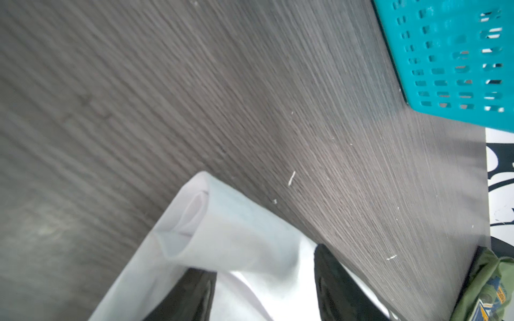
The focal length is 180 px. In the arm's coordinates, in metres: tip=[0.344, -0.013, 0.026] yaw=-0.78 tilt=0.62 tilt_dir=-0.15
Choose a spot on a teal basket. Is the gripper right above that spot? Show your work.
Teal basket: pixel (450, 39)
Going straight down, the gripper lands at: (245, 242)
Error right in the image: about 0.129 m
Error up in the image: about 0.120 m
Image right, in the arm's axes = (cos(yaw), sin(yaw)) = (cos(-0.78), sin(-0.78)) = (0.711, -0.703)
Image up, in the arm's axes = (-sin(yaw), cos(yaw)) = (0.703, 0.711)
Move = error right * image right + error up * image up = 0.129 * (0.711, -0.703) + 0.120 * (0.703, 0.711) = (0.176, -0.005) m
New position = tip + move = (0.344, -0.013) + (0.176, -0.005) = (0.520, -0.018) m
Distance to move = sqrt(0.176^2 + (-0.005)^2) = 0.176 m
Lined up (within 0.02 m)? 0.176 >= 0.02, so no
